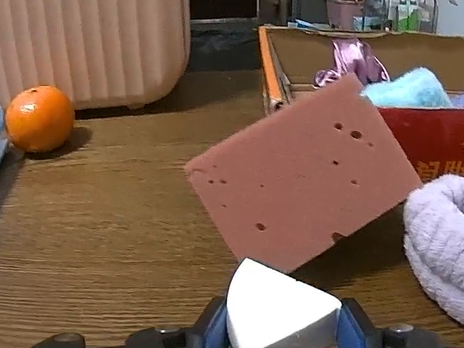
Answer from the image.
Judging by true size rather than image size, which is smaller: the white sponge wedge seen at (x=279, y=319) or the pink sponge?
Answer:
The white sponge wedge.
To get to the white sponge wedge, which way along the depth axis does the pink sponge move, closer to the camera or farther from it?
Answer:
Closer.
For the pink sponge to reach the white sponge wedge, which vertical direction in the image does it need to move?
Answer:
Down.
